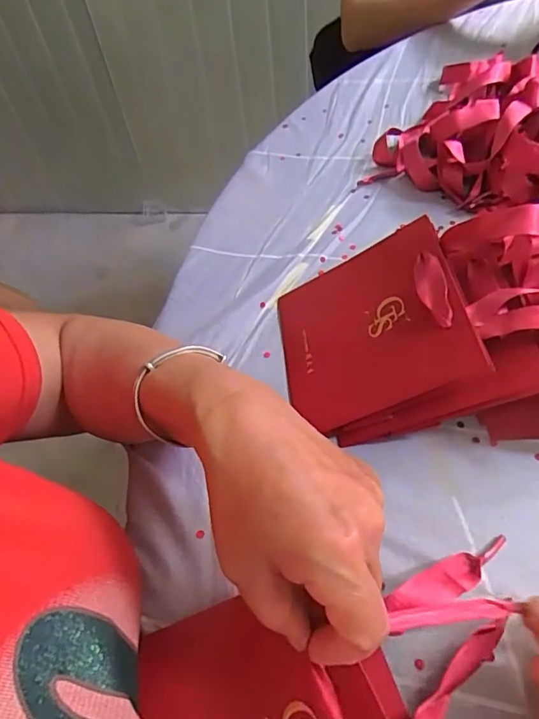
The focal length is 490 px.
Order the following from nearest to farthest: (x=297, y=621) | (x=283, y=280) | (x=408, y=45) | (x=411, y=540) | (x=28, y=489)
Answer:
(x=297, y=621) < (x=28, y=489) < (x=411, y=540) < (x=283, y=280) < (x=408, y=45)

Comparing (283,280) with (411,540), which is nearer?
(411,540)

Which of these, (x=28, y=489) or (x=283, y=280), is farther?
(x=283, y=280)

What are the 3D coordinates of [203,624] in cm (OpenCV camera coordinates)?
(-3.7, 14.8, 27.3)

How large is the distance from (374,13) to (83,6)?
886 mm

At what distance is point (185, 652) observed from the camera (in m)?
0.267

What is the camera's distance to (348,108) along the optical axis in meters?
0.611

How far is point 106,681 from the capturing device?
0.226m

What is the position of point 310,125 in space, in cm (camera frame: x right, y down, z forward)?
(5.0, -28.4, 59.6)

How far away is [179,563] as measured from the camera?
311 mm

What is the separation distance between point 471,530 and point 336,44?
98.9cm

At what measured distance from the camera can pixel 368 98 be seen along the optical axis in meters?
0.620

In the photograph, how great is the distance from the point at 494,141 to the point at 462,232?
8.48 inches

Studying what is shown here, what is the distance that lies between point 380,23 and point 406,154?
496 millimetres

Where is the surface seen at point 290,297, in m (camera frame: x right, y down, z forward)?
(0.018, -0.054, 0.423)

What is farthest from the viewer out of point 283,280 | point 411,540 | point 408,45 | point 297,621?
point 408,45

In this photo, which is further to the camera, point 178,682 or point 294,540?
point 178,682

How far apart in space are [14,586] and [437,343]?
263 millimetres

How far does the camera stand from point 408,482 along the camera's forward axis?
0.328m

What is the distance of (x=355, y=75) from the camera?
0.665 meters

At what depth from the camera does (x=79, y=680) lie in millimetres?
219

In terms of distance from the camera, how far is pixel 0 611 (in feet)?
0.670

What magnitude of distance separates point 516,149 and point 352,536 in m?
0.394
